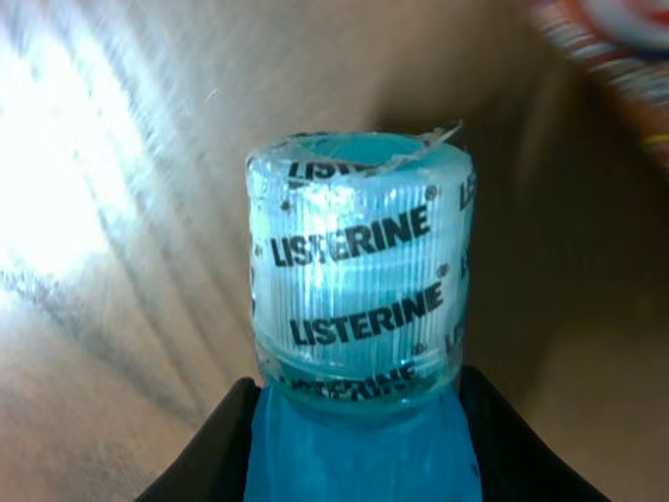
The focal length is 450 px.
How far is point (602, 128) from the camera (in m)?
0.109
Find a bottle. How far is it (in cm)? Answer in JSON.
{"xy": [361, 195], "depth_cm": 6.2}
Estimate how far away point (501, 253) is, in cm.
11.9
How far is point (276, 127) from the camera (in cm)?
10.3
